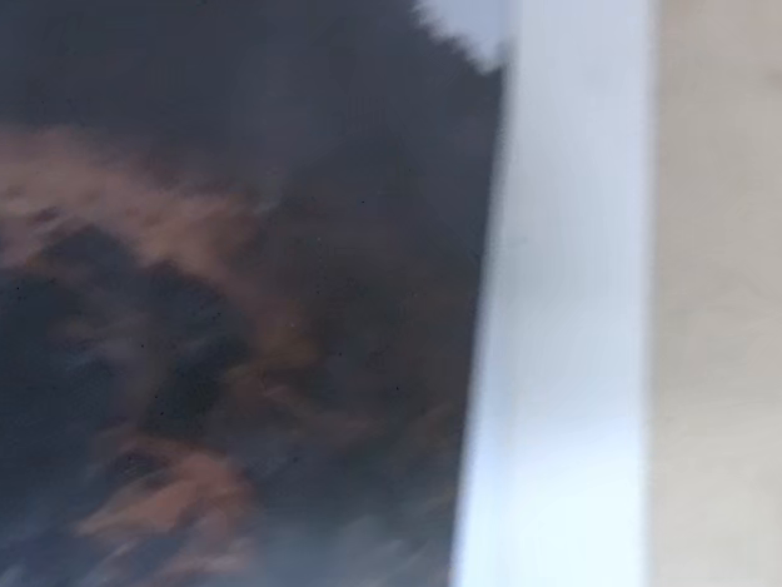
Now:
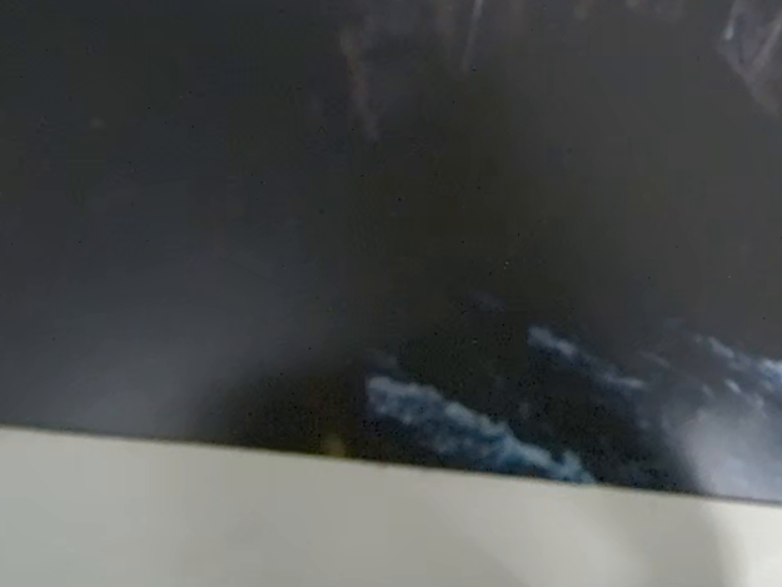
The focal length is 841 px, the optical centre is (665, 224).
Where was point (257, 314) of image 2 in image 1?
out of view
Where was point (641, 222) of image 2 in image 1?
out of view
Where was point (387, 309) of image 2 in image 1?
out of view
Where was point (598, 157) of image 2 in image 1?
out of view
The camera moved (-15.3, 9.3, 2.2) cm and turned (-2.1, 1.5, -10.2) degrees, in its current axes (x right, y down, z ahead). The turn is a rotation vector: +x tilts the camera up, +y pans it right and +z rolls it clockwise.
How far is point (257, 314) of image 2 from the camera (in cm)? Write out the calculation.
Match in image 1: out of view, so can't triangulate
Estimated depth ≈ 8.6 cm
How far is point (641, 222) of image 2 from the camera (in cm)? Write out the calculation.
Match in image 1: out of view, so can't triangulate
Estimated depth ≈ 9.7 cm
